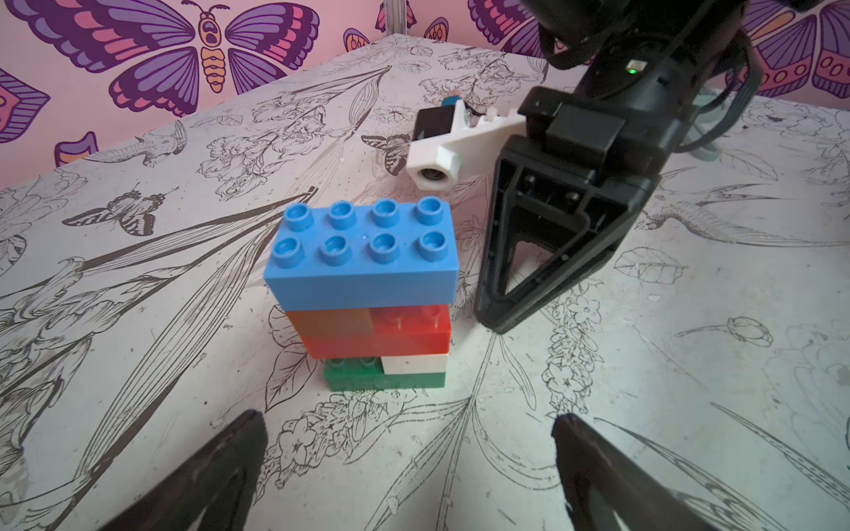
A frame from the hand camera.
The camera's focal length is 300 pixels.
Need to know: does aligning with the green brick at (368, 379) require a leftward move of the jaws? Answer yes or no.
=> yes
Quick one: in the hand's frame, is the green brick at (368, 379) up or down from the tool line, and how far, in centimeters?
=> down by 3.3cm
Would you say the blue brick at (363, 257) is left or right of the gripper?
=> left
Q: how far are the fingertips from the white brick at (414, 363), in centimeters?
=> 4.6cm
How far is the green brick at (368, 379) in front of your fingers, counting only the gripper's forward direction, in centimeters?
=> 4.9cm
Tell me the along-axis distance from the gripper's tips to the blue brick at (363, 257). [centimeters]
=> 2.4cm
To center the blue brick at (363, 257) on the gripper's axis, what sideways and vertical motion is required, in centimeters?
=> left by 1.6cm, up by 4.6cm
